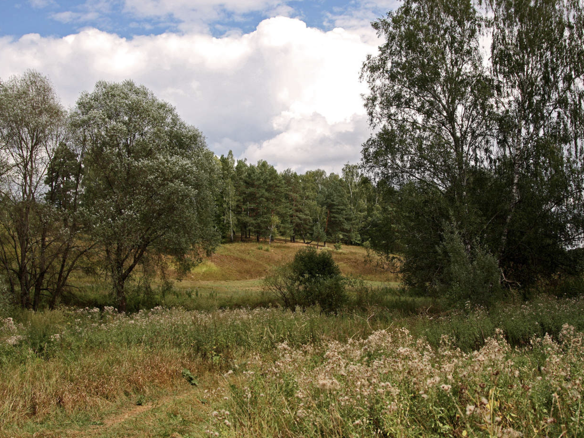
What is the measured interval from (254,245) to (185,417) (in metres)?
49.7

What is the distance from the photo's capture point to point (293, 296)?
1859 centimetres

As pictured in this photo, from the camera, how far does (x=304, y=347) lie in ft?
22.4

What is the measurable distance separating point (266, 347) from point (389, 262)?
45.1 feet

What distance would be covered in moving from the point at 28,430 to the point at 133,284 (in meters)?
18.3

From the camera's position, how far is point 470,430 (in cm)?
237

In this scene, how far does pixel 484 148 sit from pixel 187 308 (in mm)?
16932

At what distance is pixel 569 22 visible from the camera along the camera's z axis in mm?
16025

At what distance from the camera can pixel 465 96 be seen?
16477 mm

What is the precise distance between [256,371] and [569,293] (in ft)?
57.0

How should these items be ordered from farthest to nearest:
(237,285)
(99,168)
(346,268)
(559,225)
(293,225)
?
(293,225)
(346,268)
(237,285)
(99,168)
(559,225)

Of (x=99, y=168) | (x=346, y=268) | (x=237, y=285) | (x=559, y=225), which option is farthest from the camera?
(x=346, y=268)

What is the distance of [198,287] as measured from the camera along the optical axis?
29.6 metres

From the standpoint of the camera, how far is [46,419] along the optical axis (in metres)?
5.47

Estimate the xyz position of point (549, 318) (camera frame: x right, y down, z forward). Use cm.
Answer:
(624, 241, 888)

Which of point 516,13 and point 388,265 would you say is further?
point 388,265

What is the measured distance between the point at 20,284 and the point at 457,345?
20.0 metres

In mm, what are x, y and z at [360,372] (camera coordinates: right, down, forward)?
(684, 1540, 3698)

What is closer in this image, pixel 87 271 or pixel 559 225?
pixel 559 225

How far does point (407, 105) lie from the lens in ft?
58.0

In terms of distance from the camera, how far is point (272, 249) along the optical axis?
5305cm

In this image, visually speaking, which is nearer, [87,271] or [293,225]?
[87,271]

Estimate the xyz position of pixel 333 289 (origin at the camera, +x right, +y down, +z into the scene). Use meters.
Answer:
(1.99, 3.40, 17.67)
